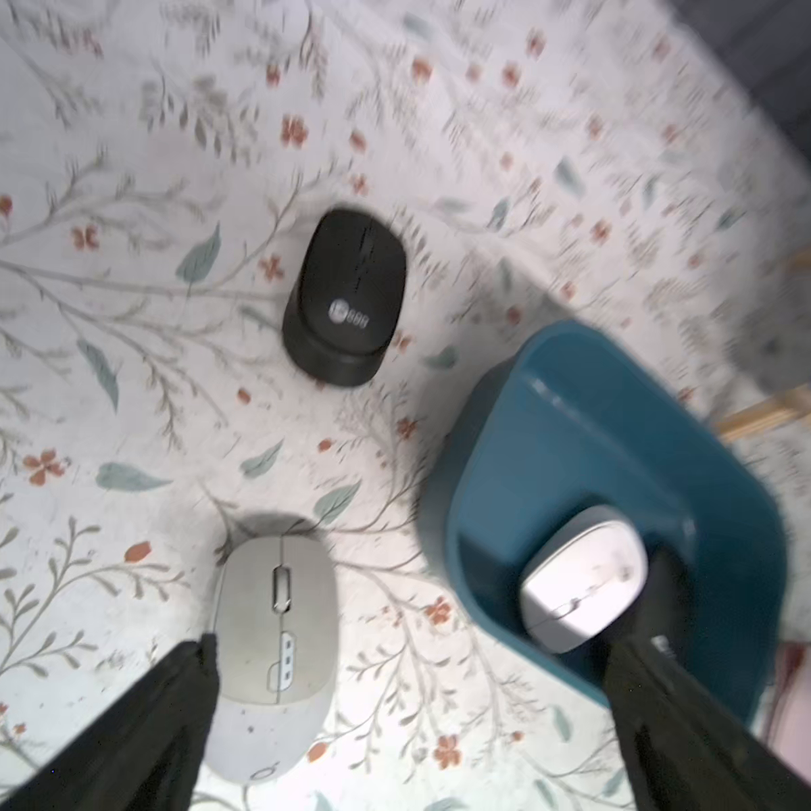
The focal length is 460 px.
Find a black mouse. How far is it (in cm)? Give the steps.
Location: (346, 299)
Endpoints: (318, 379), (377, 220)
Apparent span = √((377 - 318)² + (379 - 220)²) = 170 px
Actual span ≈ 9.2 cm
Distance from the camera = focal length · actual span / apparent span = 460 · 9.2 / 170 = 24.9 cm
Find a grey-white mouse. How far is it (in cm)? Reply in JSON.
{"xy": [278, 595], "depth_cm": 20.9}
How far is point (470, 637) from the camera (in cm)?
27.9
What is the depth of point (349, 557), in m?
0.254
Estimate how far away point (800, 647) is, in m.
0.375
